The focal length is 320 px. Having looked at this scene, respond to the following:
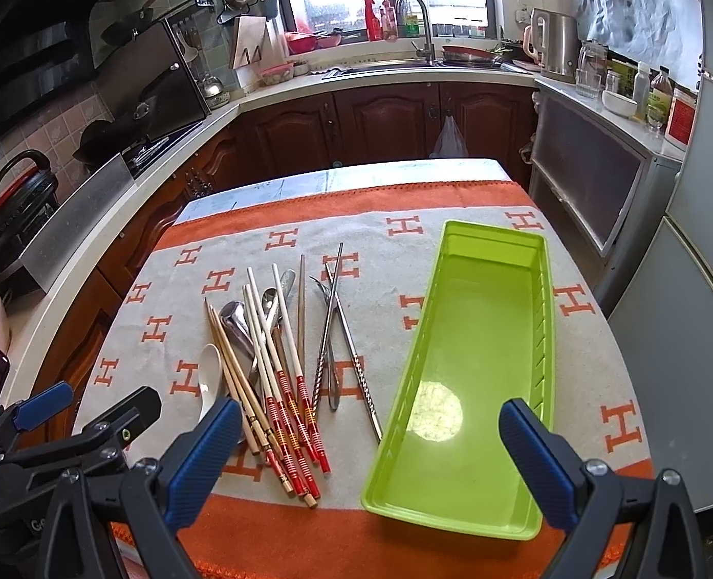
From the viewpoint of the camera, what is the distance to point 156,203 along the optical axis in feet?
2.01

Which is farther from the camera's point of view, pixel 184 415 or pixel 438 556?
pixel 184 415

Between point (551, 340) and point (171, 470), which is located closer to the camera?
point (171, 470)

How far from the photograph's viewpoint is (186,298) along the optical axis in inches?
15.54

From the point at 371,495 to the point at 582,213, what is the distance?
895 mm

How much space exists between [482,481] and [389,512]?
8.4cm

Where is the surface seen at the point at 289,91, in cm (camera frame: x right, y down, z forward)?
(-24.2, -70.1, 93.0)

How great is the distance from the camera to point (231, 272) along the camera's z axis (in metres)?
0.41

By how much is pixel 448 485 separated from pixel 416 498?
2.6 centimetres

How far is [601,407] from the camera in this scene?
205 millimetres

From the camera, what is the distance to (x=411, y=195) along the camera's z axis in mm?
468

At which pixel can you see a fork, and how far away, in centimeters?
[333,381], 27.4 centimeters

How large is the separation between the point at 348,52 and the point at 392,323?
1.51m

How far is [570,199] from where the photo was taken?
0.75 m

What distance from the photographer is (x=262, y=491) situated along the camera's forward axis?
0.702ft

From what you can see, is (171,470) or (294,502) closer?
(171,470)

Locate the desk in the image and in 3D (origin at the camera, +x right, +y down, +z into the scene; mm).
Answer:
[576, 341], at (222, 49, 256)

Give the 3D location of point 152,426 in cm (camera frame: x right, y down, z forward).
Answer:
(-22.7, 14.5, 26.7)

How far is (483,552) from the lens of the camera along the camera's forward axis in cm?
15.2
